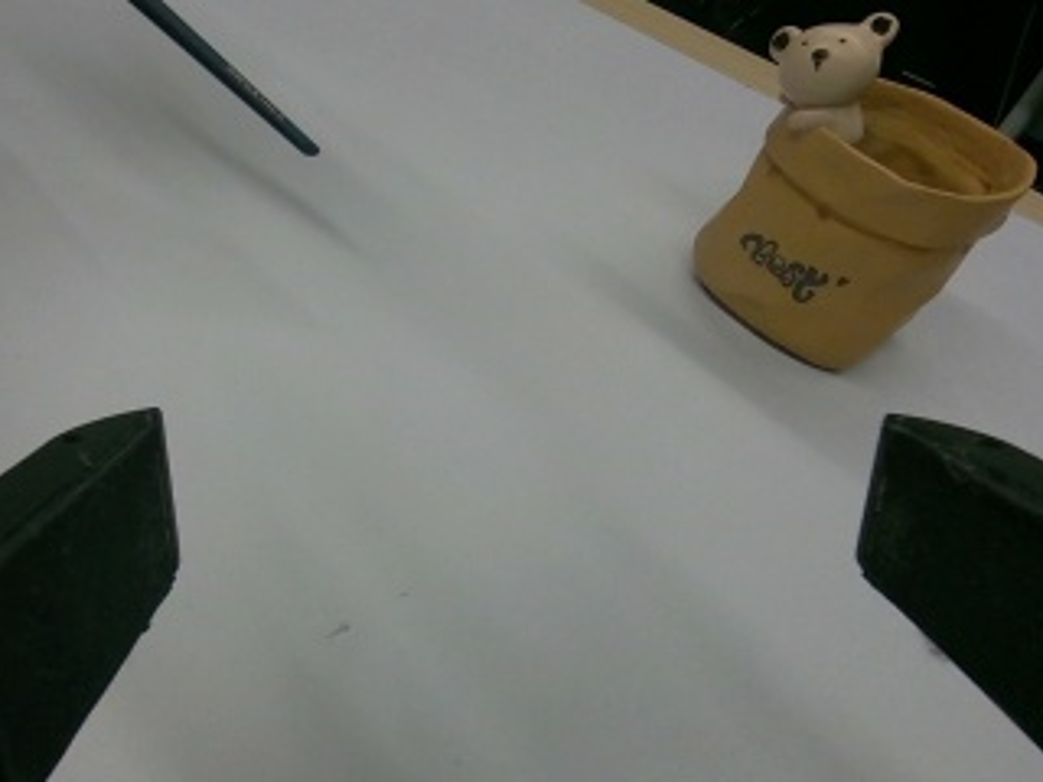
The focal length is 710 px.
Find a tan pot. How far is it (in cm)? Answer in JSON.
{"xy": [849, 229], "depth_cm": 22.3}
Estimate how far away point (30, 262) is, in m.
0.251
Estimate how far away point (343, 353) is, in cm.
24.0
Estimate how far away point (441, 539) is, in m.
0.199
